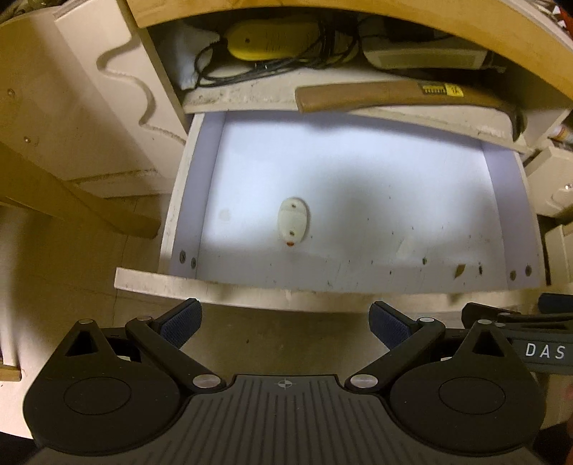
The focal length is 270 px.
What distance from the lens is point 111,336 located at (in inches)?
3.18

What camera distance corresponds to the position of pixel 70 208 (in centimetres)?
23.0

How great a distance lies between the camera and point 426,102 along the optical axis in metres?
0.239

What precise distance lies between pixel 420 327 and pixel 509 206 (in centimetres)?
33.5

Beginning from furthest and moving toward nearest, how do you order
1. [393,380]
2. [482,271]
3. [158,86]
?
[482,271] → [158,86] → [393,380]

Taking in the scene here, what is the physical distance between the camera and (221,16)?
213mm

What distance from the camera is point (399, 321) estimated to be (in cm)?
10.5

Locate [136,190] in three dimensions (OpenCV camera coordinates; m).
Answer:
(-0.276, -0.094, 0.435)

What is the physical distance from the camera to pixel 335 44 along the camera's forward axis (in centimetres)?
24.4

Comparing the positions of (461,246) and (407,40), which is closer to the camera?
(407,40)

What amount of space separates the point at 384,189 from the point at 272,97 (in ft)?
0.582

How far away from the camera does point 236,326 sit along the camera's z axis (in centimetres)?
37.5

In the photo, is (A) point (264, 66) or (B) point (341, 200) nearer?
(A) point (264, 66)

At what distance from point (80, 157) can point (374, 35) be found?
1.539 feet

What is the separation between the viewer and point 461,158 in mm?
332

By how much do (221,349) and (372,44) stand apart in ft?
1.499

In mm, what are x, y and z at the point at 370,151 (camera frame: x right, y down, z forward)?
(116, -122, 337)

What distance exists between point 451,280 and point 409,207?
4.26 inches

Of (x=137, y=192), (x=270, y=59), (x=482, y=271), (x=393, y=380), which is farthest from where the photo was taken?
(x=137, y=192)

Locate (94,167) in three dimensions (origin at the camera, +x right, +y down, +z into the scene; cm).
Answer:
(-33.3, -12.8, 36.4)

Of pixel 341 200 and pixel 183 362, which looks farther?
pixel 341 200

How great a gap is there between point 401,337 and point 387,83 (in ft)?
0.833

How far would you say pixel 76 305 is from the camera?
40.2 cm
